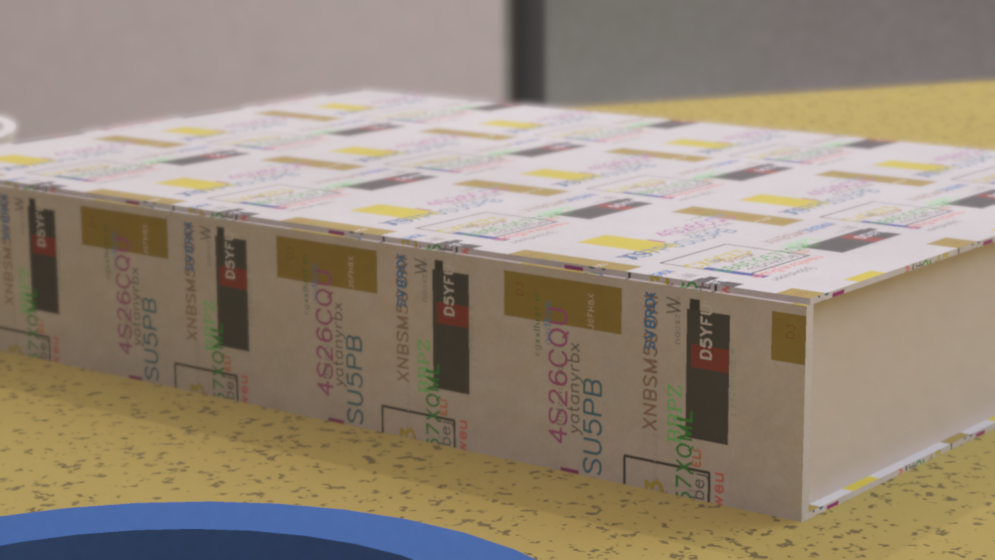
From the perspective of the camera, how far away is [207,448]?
1.256ft

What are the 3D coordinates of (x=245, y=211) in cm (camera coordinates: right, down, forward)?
(-4.5, -1.2, 40.9)

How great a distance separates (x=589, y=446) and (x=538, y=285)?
1.06 inches

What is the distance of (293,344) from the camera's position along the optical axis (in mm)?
401

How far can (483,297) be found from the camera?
0.373 meters

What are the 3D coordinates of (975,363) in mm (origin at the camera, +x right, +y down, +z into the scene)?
(81, 14, 388)

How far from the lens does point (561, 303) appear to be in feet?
1.192

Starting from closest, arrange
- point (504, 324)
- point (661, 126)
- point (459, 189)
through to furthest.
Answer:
point (504, 324)
point (459, 189)
point (661, 126)

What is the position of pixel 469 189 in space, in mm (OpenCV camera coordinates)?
(-5, -17, 431)

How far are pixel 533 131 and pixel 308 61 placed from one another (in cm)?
276.8

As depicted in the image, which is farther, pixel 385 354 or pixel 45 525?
pixel 385 354

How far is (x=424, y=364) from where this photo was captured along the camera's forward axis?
383mm

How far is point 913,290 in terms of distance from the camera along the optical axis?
1.202 feet

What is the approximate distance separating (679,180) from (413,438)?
0.280 feet

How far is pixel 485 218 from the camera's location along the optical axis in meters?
0.400

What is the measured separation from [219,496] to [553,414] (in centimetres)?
5.5

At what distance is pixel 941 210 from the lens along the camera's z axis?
0.407m

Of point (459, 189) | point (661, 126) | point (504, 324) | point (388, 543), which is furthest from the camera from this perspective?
point (661, 126)

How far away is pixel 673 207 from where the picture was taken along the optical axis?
411mm

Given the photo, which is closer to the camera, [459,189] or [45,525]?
[45,525]

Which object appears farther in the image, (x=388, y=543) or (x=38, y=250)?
(x=38, y=250)

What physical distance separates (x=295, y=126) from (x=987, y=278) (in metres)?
0.184

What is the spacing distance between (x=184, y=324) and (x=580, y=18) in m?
1.372
